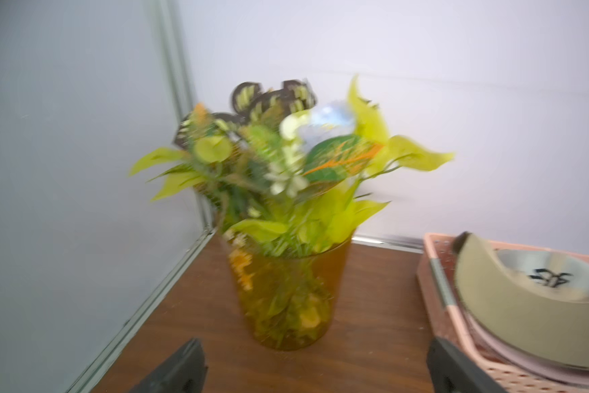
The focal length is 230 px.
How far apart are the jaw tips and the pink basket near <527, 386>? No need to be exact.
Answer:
About 293 millimeters.
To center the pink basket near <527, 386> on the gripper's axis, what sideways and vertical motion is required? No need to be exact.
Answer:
227 millimeters right / 170 millimeters down.
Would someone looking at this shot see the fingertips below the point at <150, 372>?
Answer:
No.
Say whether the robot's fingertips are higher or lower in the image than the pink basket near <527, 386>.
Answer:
Higher.
